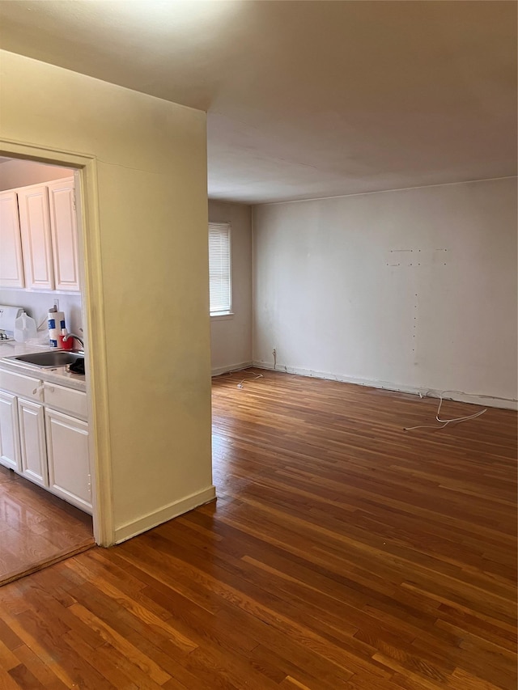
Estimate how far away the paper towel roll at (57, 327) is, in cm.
407.4
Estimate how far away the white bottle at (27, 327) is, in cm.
451.2
